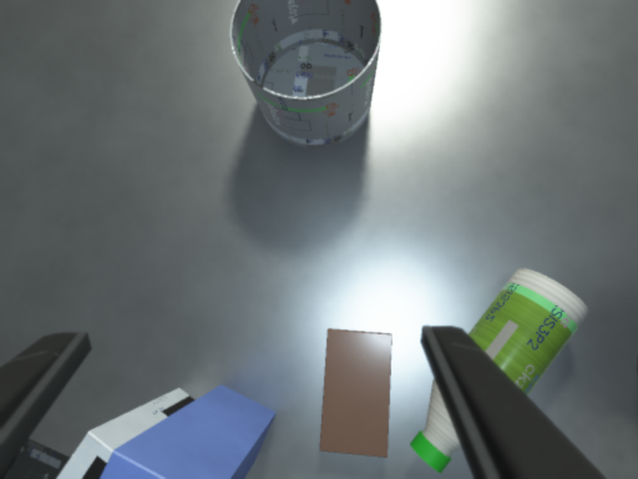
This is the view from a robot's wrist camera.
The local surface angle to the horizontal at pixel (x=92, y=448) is 0 deg.
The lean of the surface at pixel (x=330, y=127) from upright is 1 deg.
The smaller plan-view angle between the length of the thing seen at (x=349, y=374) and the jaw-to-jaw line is 85 deg.
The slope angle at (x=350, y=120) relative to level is 89 deg.
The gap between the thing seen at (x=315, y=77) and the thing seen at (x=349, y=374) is 6.7 inches.
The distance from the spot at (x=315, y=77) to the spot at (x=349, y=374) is 11.1 inches.
